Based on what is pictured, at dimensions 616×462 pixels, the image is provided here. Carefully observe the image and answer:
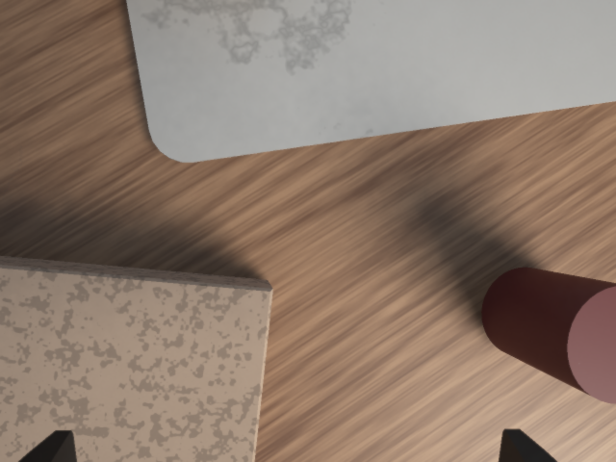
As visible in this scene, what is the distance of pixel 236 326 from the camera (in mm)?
155

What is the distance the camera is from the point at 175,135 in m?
0.170

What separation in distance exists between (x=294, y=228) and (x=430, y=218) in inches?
1.86

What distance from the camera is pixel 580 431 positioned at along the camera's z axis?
0.198m

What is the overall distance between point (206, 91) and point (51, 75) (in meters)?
0.047

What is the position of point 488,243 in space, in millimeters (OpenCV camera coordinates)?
(63, 5, 190)

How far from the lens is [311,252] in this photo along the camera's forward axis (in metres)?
0.180

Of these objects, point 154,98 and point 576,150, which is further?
point 576,150

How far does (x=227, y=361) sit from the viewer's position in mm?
155

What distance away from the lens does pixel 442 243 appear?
0.187m

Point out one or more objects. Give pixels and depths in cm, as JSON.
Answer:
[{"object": "cylinder", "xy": [556, 326], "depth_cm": 14.8}, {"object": "box", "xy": [131, 361], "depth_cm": 15.1}]

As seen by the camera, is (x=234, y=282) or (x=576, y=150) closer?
(x=234, y=282)

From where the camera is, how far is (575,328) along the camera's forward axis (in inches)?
5.62

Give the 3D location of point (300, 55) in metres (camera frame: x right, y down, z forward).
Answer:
(-0.002, -0.057, 0.175)

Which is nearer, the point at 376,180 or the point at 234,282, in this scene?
the point at 234,282

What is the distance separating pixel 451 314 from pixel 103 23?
14.8cm

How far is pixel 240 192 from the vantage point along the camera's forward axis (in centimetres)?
17.6

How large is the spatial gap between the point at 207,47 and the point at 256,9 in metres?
0.020
